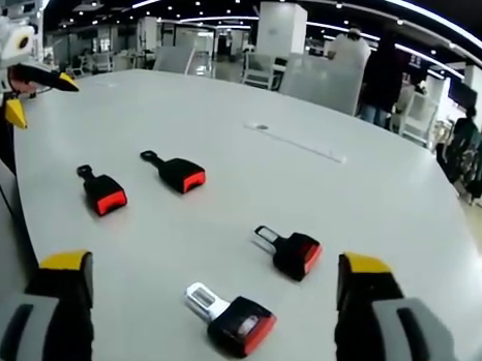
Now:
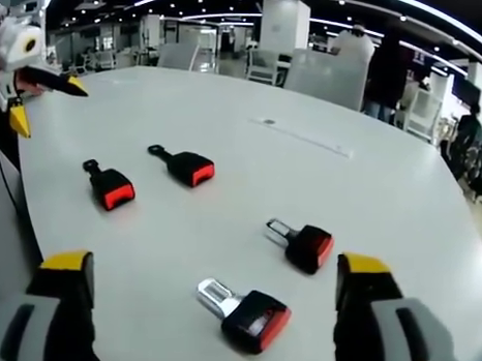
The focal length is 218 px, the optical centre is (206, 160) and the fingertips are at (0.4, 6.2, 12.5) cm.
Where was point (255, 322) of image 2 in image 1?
[241, 327]
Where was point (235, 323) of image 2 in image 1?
[220, 327]
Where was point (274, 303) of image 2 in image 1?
[259, 309]
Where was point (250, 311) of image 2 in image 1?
[236, 317]
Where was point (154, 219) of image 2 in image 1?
[145, 225]
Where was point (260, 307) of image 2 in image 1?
[245, 313]
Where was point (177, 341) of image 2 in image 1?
[165, 344]
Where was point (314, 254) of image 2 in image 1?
[301, 262]
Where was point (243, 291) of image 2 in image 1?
[229, 296]
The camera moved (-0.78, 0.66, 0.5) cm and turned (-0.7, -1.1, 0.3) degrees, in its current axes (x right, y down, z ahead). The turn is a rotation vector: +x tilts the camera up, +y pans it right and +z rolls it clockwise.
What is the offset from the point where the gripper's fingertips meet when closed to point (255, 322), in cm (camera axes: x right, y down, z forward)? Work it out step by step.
Match in image 1: (241, 327)
Lens distortion: too large to triangulate
Depth ≈ 13.3 cm
Right of the camera ≈ 3.9 cm
Down from the camera ≈ 12.7 cm
Offset = (right, down, depth) − fingertips = (3.9, 12.7, 13.3) − (0.4, 6.2, 12.5) = (3.5, 6.5, 0.8) cm
Between the fingers? no
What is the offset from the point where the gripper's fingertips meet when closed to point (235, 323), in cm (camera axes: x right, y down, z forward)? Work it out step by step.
Match in image 1: (220, 327)
Lens distortion: too large to triangulate
Depth ≈ 13.5 cm
Right of the camera ≈ 2.2 cm
Down from the camera ≈ 12.7 cm
Offset = (right, down, depth) − fingertips = (2.2, 12.7, 13.5) − (0.4, 6.2, 12.5) = (1.8, 6.5, 1.0) cm
Between the fingers? no
